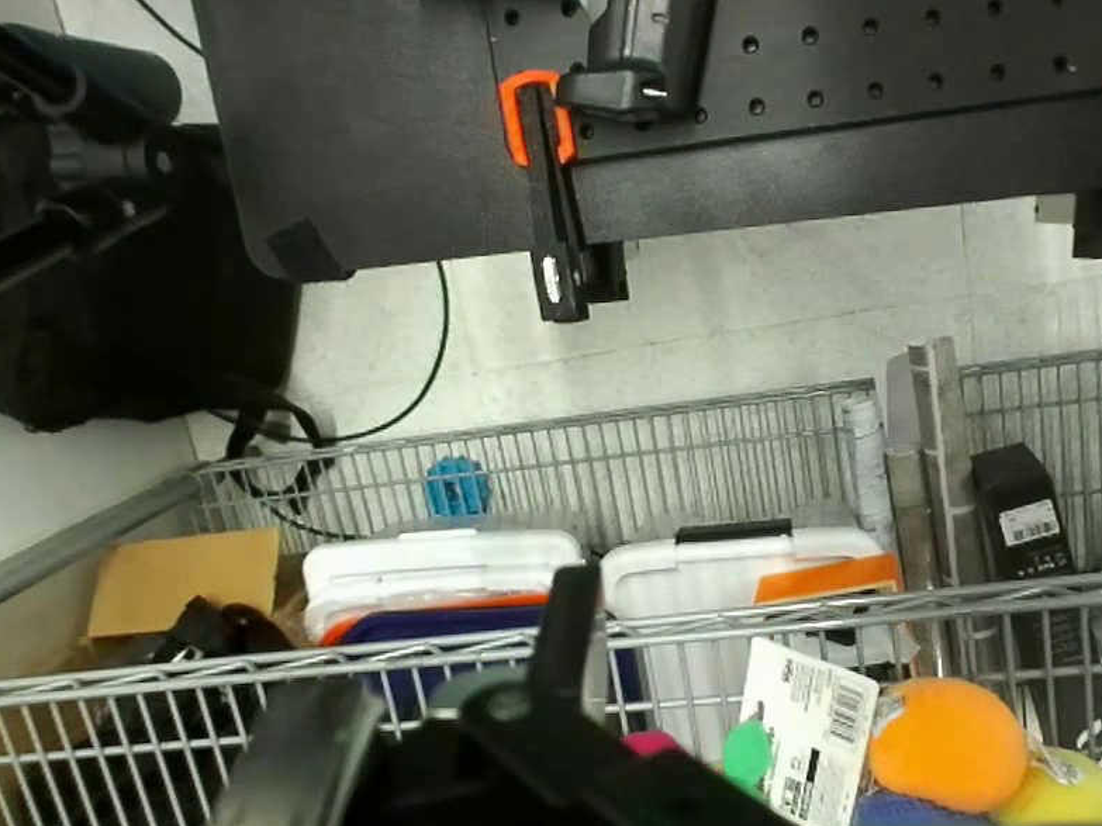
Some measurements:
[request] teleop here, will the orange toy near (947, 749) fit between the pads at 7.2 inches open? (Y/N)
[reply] Y.
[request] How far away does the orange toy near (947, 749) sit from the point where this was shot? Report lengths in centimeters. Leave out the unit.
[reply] 52.9
